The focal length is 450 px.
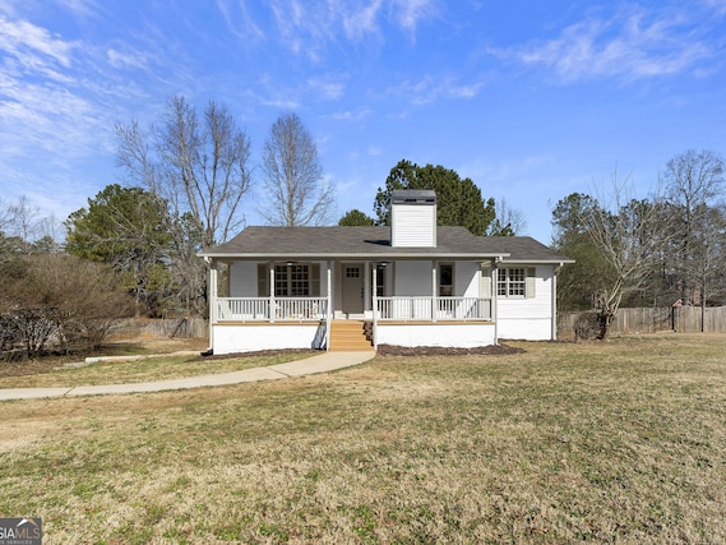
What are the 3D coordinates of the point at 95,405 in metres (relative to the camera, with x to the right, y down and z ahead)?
(-4.58, 2.27, 7.83)

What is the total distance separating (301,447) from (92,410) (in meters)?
4.24

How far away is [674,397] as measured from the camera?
25.4ft

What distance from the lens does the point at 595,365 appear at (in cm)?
1159

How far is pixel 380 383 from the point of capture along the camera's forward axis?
9.34m

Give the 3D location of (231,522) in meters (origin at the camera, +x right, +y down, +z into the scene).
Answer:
(-1.03, 1.97, 3.59)

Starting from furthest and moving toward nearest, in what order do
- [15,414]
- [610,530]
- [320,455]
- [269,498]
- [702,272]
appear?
[702,272] > [15,414] > [320,455] > [269,498] > [610,530]

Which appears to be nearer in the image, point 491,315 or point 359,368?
point 359,368

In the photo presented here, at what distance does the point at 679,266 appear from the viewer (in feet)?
93.4

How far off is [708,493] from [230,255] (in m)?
13.3

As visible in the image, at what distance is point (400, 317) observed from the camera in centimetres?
1538

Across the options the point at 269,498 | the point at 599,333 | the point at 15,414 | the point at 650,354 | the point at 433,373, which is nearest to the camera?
the point at 269,498

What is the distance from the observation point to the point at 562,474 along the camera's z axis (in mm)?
4455

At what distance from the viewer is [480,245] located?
17660 millimetres

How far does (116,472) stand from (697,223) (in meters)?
33.4

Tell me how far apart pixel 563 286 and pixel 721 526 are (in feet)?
70.1

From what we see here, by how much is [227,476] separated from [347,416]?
2.51 metres

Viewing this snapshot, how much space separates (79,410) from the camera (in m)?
7.44

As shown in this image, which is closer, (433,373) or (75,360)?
(433,373)

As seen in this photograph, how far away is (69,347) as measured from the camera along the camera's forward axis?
15.8m

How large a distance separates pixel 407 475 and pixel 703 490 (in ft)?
8.71

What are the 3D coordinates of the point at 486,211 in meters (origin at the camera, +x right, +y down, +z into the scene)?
(7.96, -3.94, 29.04)
